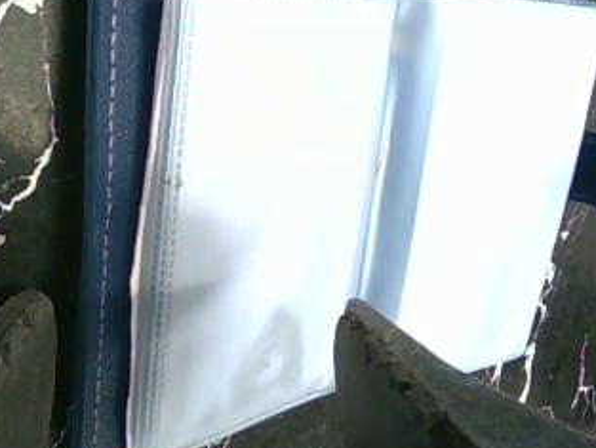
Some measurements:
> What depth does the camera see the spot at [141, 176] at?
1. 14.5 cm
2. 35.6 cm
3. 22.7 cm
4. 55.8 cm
1
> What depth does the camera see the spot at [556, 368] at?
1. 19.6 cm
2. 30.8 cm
2
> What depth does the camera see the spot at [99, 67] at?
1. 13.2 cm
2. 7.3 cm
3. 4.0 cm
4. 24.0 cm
1
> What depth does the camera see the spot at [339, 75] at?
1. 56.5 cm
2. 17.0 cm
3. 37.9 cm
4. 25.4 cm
2
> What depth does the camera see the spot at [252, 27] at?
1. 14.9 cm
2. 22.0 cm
1
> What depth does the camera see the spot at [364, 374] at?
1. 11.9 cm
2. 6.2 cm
1
